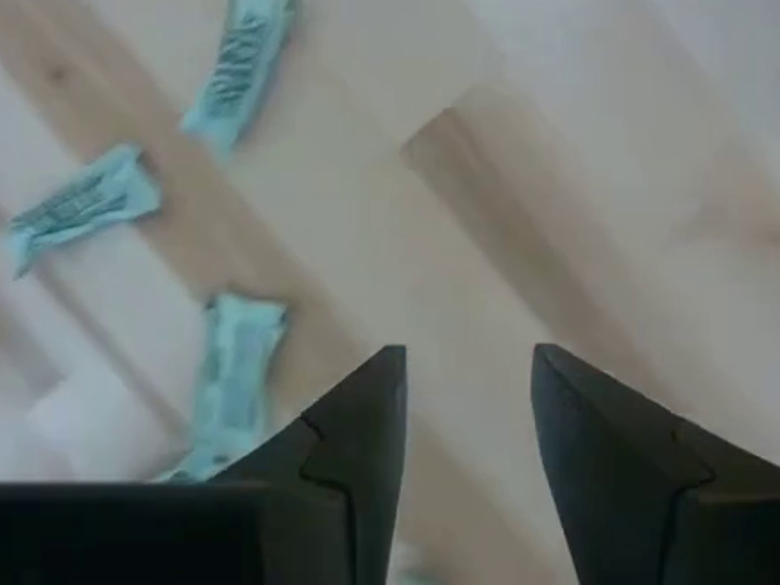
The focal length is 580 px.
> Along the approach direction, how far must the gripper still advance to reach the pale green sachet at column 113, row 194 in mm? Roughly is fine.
Around 97 mm
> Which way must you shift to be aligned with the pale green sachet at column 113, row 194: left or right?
Left
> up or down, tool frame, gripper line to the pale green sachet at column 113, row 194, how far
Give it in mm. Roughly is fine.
Up by 10 mm
